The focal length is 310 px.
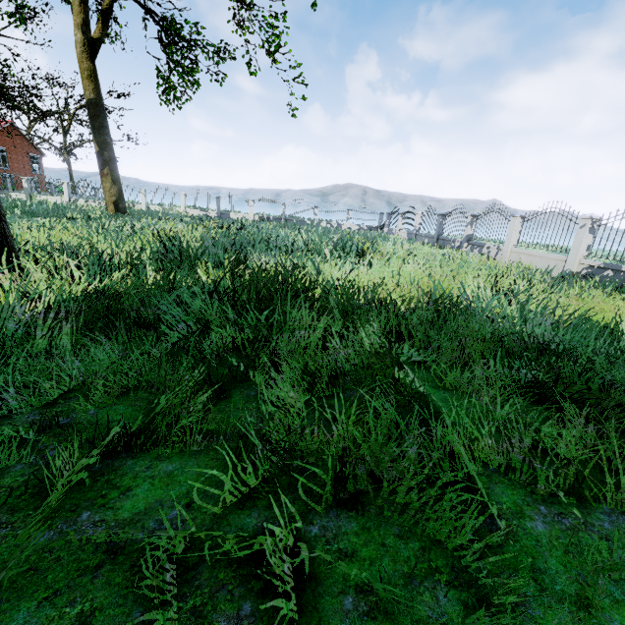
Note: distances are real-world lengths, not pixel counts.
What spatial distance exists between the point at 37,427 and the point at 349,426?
209 centimetres

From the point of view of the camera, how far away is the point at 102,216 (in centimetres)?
1809

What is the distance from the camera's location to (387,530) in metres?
1.66

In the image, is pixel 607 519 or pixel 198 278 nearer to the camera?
pixel 607 519

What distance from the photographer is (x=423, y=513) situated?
176 centimetres

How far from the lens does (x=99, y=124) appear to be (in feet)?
61.8

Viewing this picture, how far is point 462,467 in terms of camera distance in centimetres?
215

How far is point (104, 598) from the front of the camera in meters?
1.27

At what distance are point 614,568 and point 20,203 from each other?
26560mm

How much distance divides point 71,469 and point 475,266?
37.7 feet

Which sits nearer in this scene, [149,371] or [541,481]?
[541,481]

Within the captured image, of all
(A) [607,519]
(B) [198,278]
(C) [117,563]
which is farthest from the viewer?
(B) [198,278]

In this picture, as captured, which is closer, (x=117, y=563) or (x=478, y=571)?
(x=117, y=563)

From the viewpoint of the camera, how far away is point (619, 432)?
252cm

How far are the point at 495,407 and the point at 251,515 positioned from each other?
2142 millimetres

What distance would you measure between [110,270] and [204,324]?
9.28ft

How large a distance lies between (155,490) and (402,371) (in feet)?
7.45

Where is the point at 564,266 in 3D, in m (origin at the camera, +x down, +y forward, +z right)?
(-1.54, 10.69, 8.55)

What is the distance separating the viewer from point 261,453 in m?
1.97

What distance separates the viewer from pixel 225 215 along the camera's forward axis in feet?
96.0

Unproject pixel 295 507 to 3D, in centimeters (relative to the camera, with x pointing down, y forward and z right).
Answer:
(108, 174, -10)

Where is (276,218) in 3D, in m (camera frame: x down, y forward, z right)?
(-8.87, 29.77, -3.40)

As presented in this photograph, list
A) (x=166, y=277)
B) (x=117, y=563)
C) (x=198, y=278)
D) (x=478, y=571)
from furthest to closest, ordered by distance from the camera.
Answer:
(x=198, y=278), (x=166, y=277), (x=478, y=571), (x=117, y=563)
